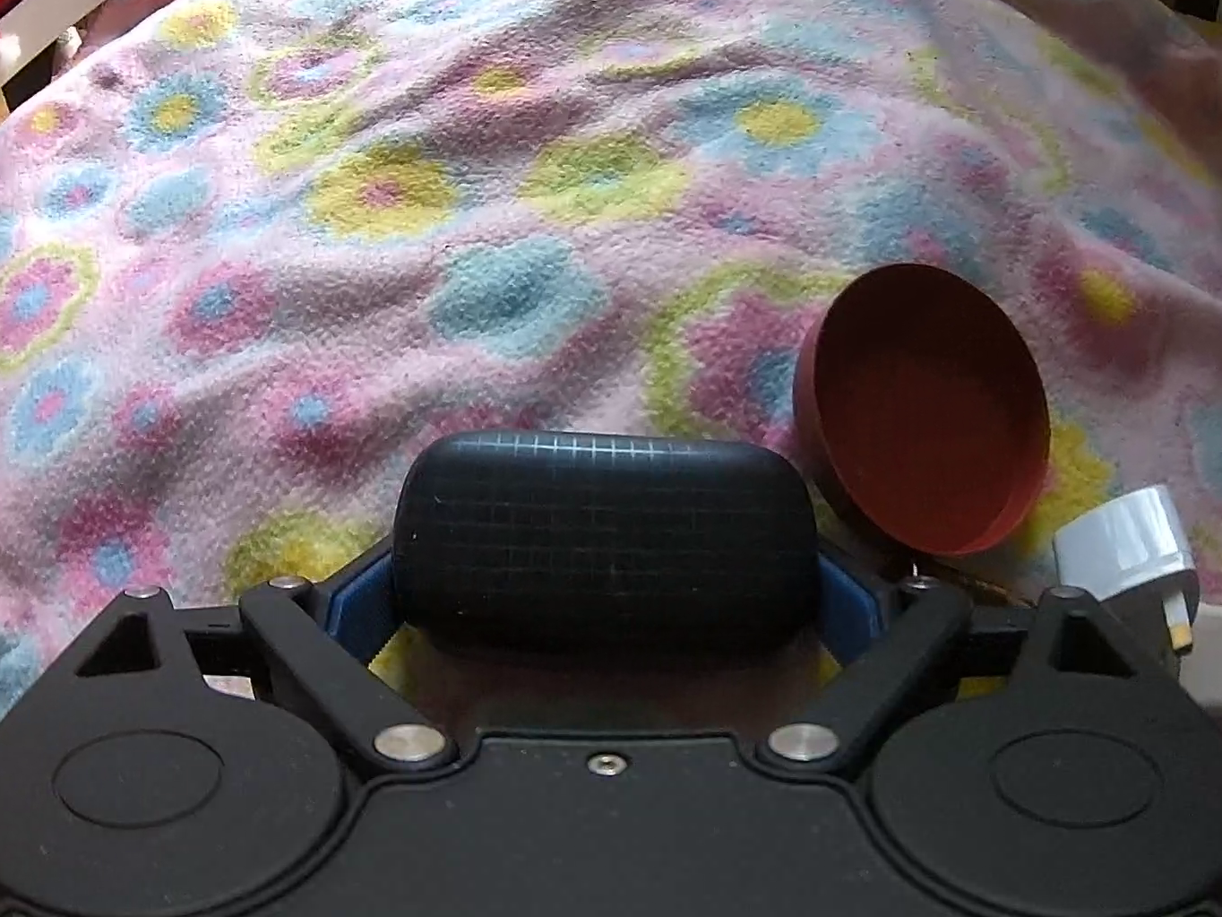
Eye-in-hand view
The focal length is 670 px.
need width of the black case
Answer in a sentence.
For the black case, the width is 1.6 in.
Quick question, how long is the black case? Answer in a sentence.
Judging from the image, the black case is about 3.2 in long.
